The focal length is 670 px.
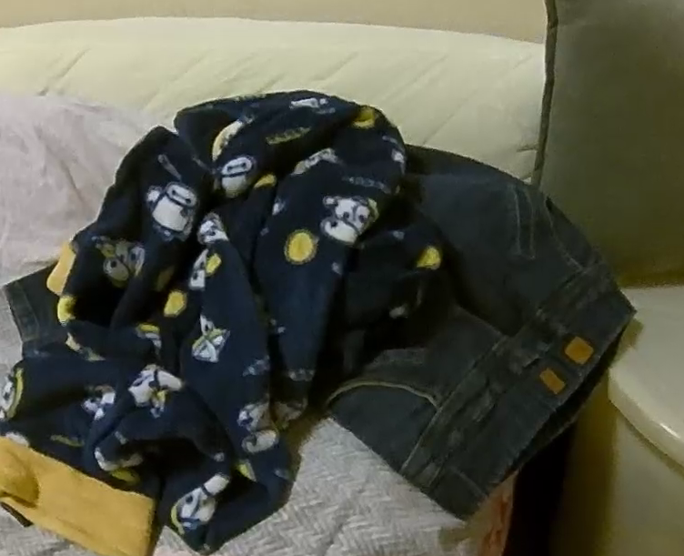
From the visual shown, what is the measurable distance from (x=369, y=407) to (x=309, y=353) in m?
0.058

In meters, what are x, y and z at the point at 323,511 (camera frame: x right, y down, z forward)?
(-0.012, 0.155, 0.440)

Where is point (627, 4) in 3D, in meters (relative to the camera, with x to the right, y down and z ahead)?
(0.283, -0.285, 0.613)

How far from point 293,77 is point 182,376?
51.2cm

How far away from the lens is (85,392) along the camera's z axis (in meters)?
0.479

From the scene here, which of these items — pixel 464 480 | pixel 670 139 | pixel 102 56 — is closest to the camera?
pixel 464 480

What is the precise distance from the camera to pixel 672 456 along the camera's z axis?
1.615 ft

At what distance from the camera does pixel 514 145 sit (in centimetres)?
79.2

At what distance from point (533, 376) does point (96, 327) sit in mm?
318

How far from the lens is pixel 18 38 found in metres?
1.000

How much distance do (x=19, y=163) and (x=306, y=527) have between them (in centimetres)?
62.5

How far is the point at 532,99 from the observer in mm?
782

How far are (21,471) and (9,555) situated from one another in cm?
9.8

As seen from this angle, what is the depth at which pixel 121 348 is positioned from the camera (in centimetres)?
48.2

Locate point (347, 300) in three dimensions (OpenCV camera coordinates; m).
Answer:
(0.004, 0.015, 0.462)

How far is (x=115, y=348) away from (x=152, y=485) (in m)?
0.103

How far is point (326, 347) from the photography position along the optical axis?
1.537 ft

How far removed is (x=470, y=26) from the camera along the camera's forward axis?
34.27 inches

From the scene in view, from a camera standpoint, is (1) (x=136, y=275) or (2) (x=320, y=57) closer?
(1) (x=136, y=275)

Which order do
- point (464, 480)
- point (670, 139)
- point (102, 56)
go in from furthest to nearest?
point (102, 56) > point (670, 139) > point (464, 480)

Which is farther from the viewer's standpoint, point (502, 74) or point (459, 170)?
point (502, 74)

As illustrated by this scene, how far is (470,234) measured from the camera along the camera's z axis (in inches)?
19.51
